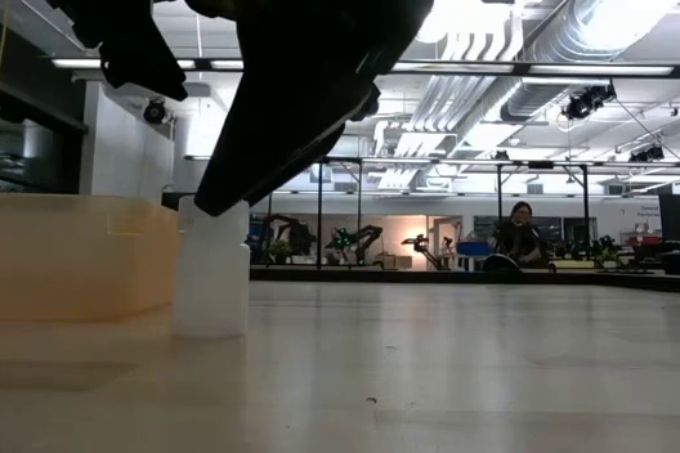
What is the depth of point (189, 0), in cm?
21.8
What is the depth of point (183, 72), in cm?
36.7
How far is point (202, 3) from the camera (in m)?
0.22
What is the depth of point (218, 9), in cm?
22.6
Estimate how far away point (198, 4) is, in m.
0.22
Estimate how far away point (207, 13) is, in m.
0.23
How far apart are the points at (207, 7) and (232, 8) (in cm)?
1.5
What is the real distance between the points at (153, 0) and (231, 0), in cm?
27.6
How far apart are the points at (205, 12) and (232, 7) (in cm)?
1.7
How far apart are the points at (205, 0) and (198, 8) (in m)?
0.007
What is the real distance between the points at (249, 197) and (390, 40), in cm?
12.8
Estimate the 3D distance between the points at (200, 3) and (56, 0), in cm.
22.9
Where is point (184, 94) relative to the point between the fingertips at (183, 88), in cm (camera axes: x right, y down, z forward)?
-0.6, 0.0, 1.9
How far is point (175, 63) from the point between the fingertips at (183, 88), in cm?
2.8
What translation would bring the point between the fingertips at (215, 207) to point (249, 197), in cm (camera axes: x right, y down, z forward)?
1.0, -0.7, 3.0
